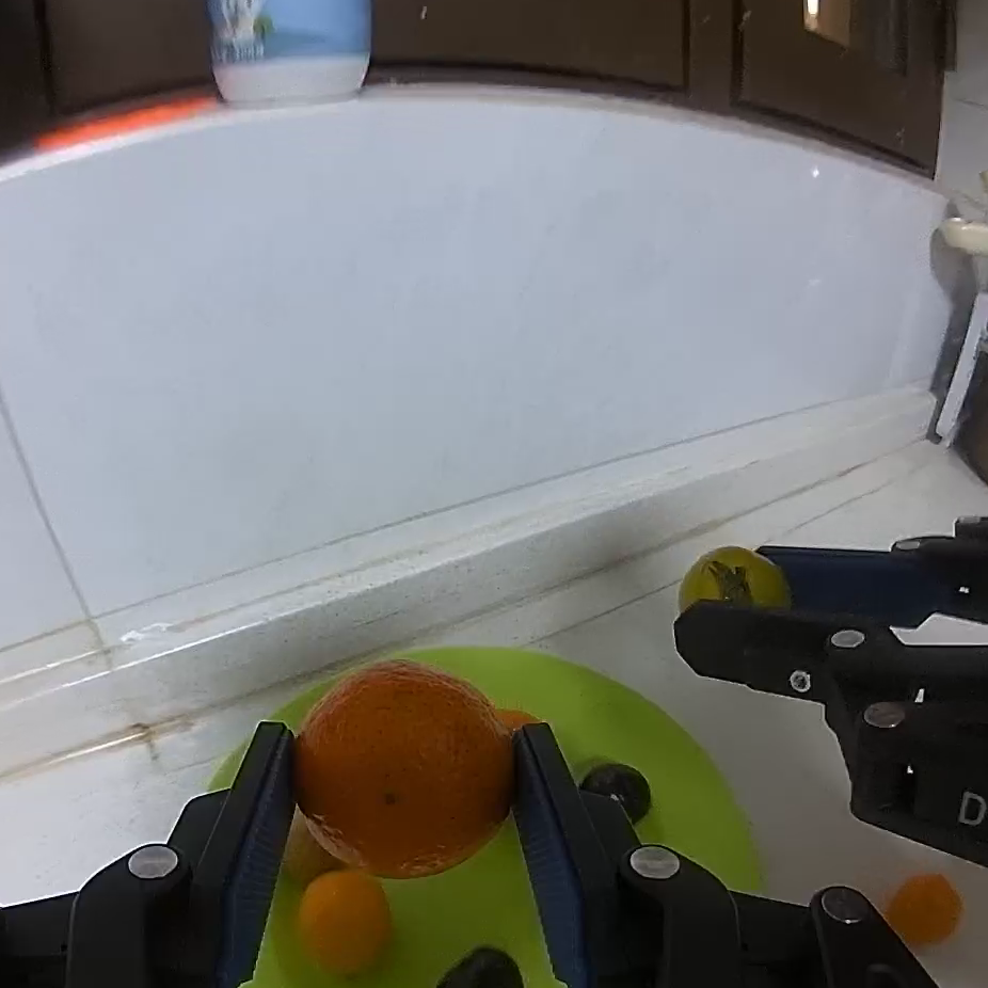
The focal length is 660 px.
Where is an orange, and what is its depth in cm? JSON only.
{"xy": [407, 784], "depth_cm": 9.8}
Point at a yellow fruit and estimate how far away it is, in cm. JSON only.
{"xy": [732, 573], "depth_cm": 13.8}
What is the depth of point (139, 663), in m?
0.268
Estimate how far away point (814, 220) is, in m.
0.288
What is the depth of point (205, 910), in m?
0.071
